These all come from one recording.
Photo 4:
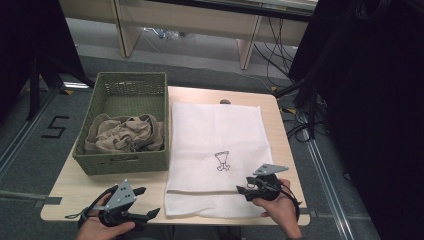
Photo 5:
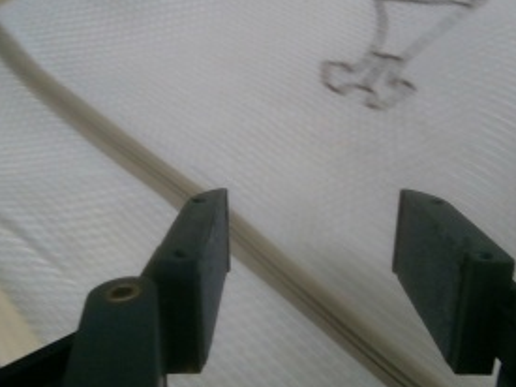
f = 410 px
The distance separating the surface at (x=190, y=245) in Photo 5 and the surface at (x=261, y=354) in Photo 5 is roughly 8.6 centimeters.
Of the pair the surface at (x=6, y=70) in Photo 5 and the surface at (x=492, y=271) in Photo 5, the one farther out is the surface at (x=6, y=70) in Photo 5.
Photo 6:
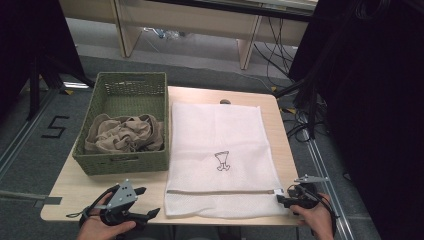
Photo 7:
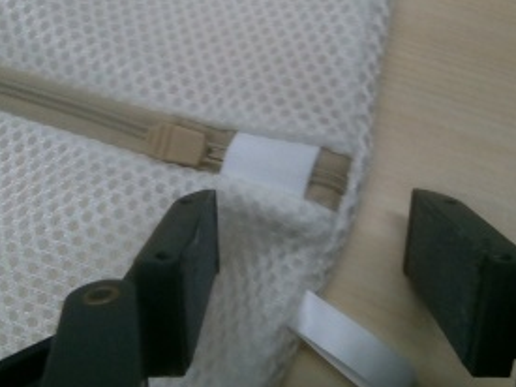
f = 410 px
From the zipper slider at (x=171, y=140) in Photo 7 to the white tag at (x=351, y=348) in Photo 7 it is 6.9 centimeters.
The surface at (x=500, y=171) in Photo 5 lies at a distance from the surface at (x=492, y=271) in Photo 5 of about 11.8 centimeters.
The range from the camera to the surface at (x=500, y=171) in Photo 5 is 16.7 centimeters.
